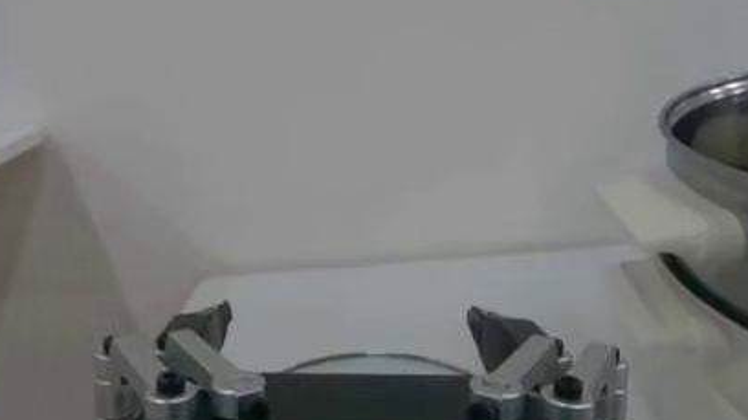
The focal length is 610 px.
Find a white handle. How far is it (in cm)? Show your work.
Pixel: (675, 222)
Endpoints: (614, 182), (736, 263)
Size in pixels = √((736 - 614)² + (263 - 182)²) = 146 px
Actual size ≈ 7.4 cm
Distance from the camera = focal length · actual size / size in pixels = 610 · 7.4 / 146 = 30.9 cm
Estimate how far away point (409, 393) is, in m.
0.158
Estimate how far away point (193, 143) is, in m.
0.707
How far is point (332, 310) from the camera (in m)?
0.620
